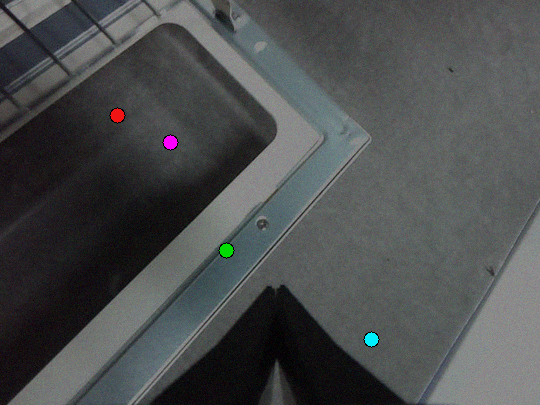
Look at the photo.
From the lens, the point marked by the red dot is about 24.2cm away.
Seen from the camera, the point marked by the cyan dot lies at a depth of 26.0cm.
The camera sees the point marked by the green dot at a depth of 20.2cm.
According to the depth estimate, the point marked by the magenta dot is 24.8cm from the camera.
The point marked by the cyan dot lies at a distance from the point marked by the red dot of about 21.7cm.
